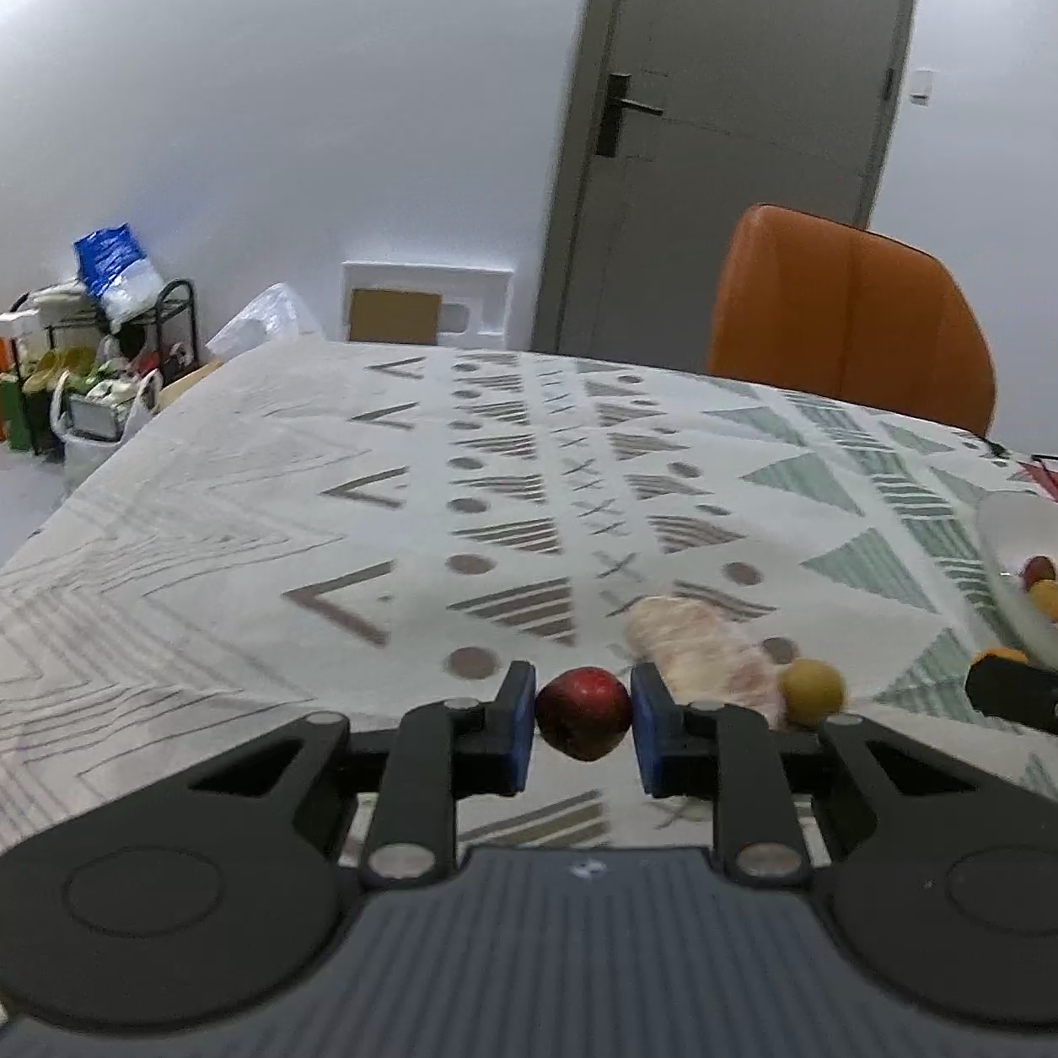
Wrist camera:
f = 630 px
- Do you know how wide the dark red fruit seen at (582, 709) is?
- 20 mm.
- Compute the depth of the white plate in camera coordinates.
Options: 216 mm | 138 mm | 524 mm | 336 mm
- 336 mm
